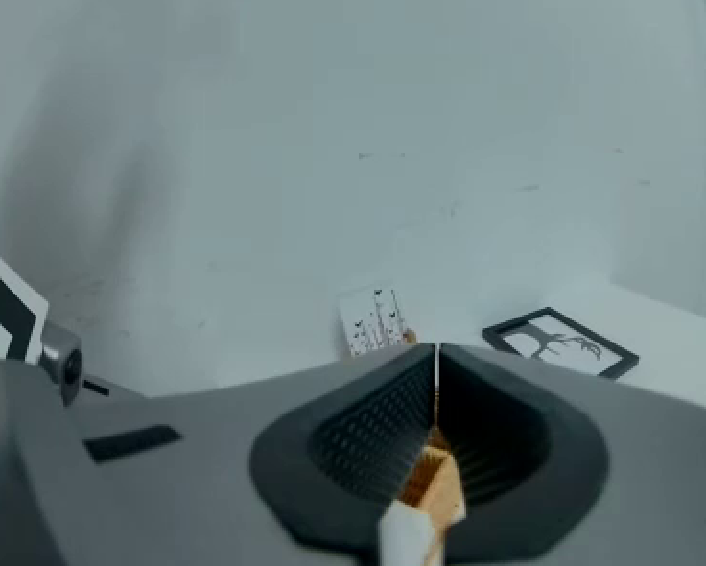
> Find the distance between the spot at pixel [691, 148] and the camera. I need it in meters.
Looking through the camera, the spot at pixel [691, 148] is about 0.403 metres away.
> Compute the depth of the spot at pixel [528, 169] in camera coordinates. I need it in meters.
The spot at pixel [528, 169] has a depth from the camera of 0.387 metres.
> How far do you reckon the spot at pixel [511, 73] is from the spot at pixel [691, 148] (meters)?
The direct distance between the spot at pixel [511, 73] and the spot at pixel [691, 148] works out to 0.727 metres.
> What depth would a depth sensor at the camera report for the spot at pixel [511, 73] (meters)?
The camera is separated from the spot at pixel [511, 73] by 0.327 metres.
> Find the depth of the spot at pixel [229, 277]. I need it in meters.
From where the picture was taken, the spot at pixel [229, 277] is about 0.403 metres away.
